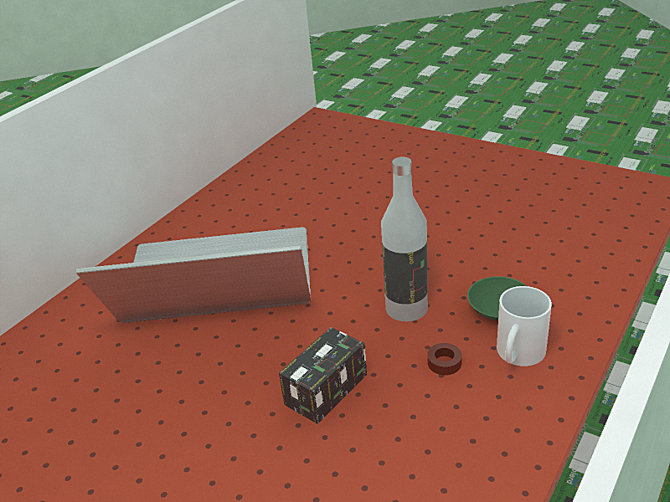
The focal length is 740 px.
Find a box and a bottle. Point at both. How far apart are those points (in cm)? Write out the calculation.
Box: pixel (323, 374), depth ≈ 112.1 cm
Bottle: pixel (404, 248), depth ≈ 121.9 cm
Gap in the image plane ≈ 23.1 cm
Depth gap = 121.9 − 112.1 = 9.8 cm
Straight-line distance = √(gap in the image plane² + depth gap²) = √(23.1² + 9.8²) = 25.1 cm
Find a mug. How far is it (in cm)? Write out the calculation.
Position in the image: (523, 331)
Edge pixels: (519, 364), (527, 286)
Size in pixels = √((527 − 519)² + (364 − 286)²) = 78 px
True size ≈ 12.7 cm
Depth = focal length × true size ÷ size in pixels = 740 × 12.7 ÷ 78 = 120.5 cm
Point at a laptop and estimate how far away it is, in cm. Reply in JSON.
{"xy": [206, 276], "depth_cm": 122.7}
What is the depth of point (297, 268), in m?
1.232
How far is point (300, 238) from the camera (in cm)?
152.7
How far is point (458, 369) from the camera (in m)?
1.204
